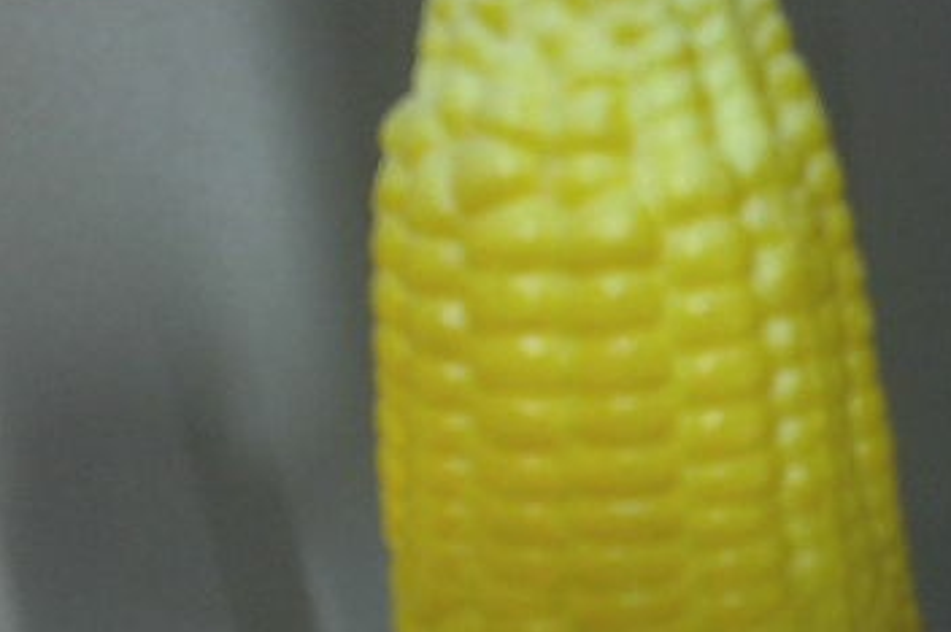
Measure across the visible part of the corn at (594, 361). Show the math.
Real size ≈ 3.9 cm
Endpoints: (378, 384), (870, 332)
Apparent size = sqrt((870 - 378)^2 + (384 - 332)^2) = 495 px
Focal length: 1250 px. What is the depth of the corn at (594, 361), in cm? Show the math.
Distance from the camera = focal length * real size / apparent size = 1250 * 3.9 / 495 = 9.8 cm
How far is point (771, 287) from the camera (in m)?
0.088
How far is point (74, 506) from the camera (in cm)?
13.9
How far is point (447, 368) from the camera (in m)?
0.091
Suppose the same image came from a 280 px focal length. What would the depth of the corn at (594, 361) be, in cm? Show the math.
Distance from the camera = focal length * real size / apparent size = 280 * 3.9 / 495 = 2.2 cm
